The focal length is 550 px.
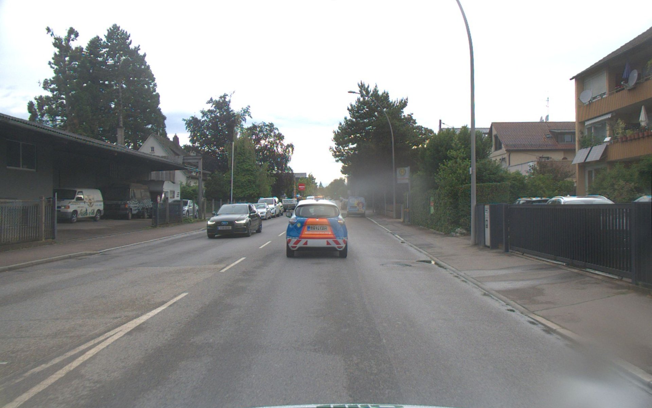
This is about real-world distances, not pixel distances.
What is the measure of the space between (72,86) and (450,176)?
53544mm

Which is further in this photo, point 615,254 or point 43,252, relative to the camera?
point 43,252

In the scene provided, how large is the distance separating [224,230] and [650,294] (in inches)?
745

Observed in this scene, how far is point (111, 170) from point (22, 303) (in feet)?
111

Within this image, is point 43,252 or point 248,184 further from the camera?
point 248,184

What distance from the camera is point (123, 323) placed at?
22.5 ft

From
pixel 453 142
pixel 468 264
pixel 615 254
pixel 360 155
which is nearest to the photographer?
pixel 615 254

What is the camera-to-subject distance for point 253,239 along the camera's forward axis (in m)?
22.1

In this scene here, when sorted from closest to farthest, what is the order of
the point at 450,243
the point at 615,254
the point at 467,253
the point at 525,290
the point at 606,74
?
the point at 525,290, the point at 615,254, the point at 467,253, the point at 450,243, the point at 606,74

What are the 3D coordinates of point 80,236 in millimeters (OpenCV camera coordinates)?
(-10391, 1419, 22693)

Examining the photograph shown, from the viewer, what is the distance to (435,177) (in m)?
27.0

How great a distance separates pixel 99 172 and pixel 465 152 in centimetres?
2644

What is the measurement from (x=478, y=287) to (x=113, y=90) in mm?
68292

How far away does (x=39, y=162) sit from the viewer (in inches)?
1099

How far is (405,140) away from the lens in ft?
173

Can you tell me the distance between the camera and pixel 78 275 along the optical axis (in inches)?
464

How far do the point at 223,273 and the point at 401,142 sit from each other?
142 feet

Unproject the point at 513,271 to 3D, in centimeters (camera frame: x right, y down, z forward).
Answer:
(393, 145, 1180)

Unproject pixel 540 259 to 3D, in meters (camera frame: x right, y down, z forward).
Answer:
(5.09, 1.36, 13.32)

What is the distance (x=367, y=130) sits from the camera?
54.8m

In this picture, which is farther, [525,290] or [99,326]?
[525,290]

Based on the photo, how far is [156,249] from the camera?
1897cm

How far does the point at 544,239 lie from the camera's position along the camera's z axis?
13390 mm
